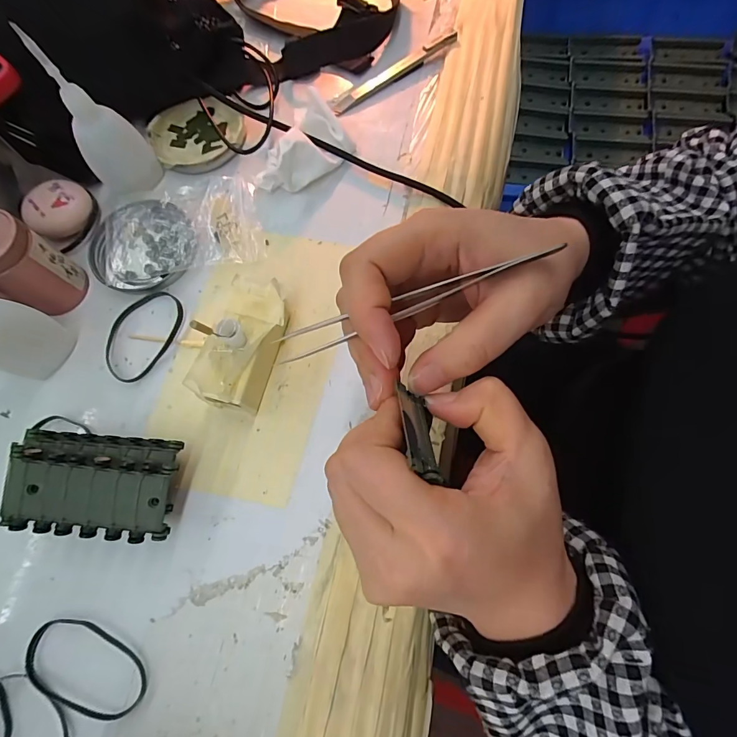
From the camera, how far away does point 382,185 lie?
31.9cm

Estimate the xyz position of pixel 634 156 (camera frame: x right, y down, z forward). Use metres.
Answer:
(0.342, -0.272, 0.512)

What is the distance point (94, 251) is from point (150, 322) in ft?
0.253

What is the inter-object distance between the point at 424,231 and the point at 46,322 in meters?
0.278

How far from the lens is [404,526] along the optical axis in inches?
5.34

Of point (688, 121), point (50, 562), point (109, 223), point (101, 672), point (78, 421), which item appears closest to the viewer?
point (101, 672)

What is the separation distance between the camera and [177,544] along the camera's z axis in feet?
0.807

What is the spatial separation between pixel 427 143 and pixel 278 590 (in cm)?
34.2

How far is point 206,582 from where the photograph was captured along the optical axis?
239mm

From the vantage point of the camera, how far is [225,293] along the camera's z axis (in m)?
0.261

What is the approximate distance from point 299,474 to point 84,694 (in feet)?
0.529

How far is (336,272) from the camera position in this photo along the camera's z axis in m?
0.301

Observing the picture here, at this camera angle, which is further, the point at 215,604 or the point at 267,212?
the point at 267,212

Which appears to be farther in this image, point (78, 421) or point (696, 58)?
point (696, 58)

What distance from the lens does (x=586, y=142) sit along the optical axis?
0.521m

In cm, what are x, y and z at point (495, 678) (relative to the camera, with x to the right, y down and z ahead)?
(5.1, 12.4, 15.9)

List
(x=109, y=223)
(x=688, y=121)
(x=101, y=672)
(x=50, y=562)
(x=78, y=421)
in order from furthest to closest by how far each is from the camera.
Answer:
(x=688, y=121) → (x=109, y=223) → (x=78, y=421) → (x=50, y=562) → (x=101, y=672)

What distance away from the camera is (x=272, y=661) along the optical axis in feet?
0.737

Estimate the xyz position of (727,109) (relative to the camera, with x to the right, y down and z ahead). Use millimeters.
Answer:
(467, -337, 519)

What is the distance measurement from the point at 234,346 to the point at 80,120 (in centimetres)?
19.4

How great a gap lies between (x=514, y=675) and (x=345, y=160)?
0.342 meters

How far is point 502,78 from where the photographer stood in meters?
0.335

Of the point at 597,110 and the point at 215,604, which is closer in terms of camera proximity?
the point at 215,604
